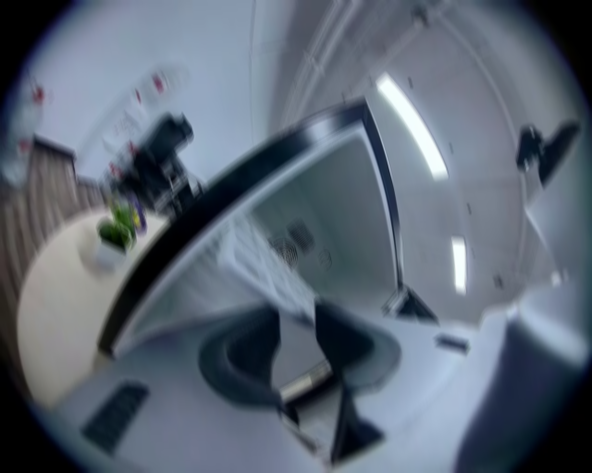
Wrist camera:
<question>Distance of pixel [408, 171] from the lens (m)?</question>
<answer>Somewhere near 2.089 metres.</answer>
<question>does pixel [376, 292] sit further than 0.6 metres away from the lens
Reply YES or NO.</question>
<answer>NO</answer>
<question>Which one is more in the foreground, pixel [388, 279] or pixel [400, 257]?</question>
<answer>Pixel [400, 257] is closer to the camera.</answer>
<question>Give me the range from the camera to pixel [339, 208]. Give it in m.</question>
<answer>The camera is 0.259 metres from pixel [339, 208].</answer>
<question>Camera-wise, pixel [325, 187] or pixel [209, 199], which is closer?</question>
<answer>Pixel [209, 199] is closer.</answer>
